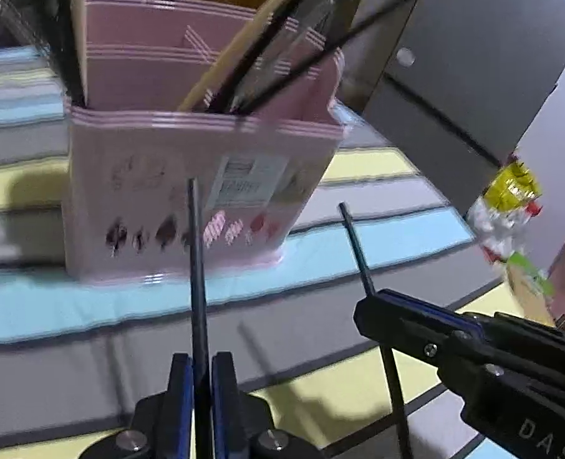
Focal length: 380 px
Relative to the camera, the grey fridge seen at [492, 43] is deeper than the black chopstick seen at [197, 267] by 78.0 cm.
Pixel [121, 260] is at a depth of 20.3 cm.
In this image, the depth of pixel [378, 226] is roughly 34.4 cm.
The distance between the lens and pixel [292, 188] is 22.1 cm.
The Euclidean distance from the grey fridge seen at [492, 43] to the black chopstick seen at [197, 267] measures 117.8 cm.
In camera coordinates, pixel [417, 67] has a depth of 109.4 cm.
